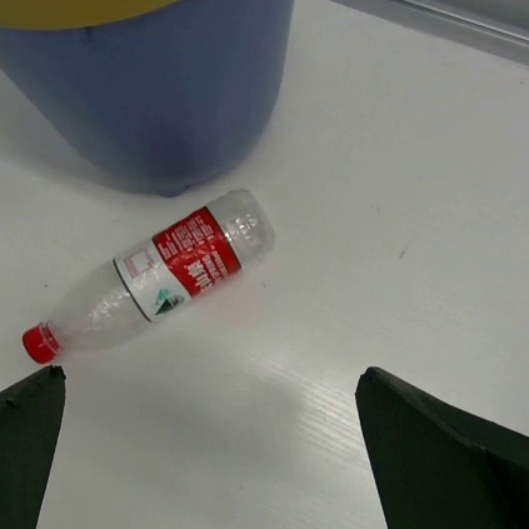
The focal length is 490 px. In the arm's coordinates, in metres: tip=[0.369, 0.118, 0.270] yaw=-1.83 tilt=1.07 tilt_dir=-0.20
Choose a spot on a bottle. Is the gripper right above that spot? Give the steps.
Bottle: at (166, 269)
Going straight down, the gripper lands at: (247, 399)
Gap right in the picture ≈ -0.060 m
Gap up in the picture ≈ 0.101 m
Picture right, in the arm's axes = (cos(yaw), sin(yaw)) = (cos(-1.83), sin(-1.83)) = (-0.256, -0.967)
Picture up, in the arm's axes = (-sin(yaw), cos(yaw)) = (0.967, -0.256)
Move = gap right * picture right + gap up * picture up = -0.060 * (-0.256, -0.967) + 0.101 * (0.967, -0.256) = (0.113, 0.032) m
Goal = tip + move = (0.369, 0.118) + (0.113, 0.032) = (0.482, 0.150) m
Distance to move = sqrt(0.113^2 + 0.032^2) = 0.117 m
Lined up (within 0.02 m)? 0.117 >= 0.02, so no
